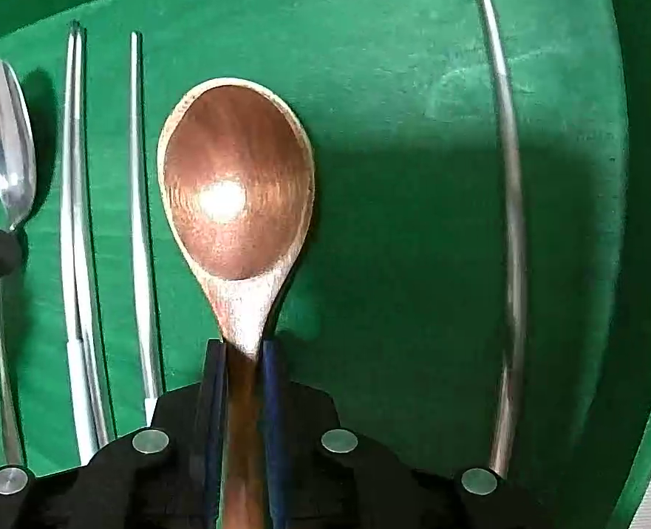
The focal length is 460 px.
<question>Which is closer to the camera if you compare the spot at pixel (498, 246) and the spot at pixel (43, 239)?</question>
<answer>The spot at pixel (498, 246)</answer>
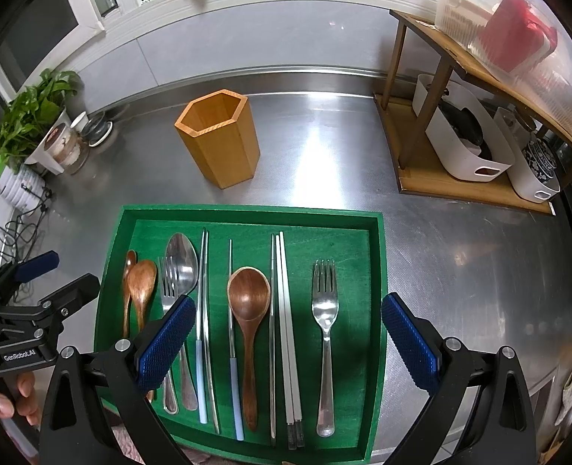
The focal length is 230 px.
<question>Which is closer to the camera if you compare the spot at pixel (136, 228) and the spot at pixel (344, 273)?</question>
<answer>The spot at pixel (344, 273)</answer>
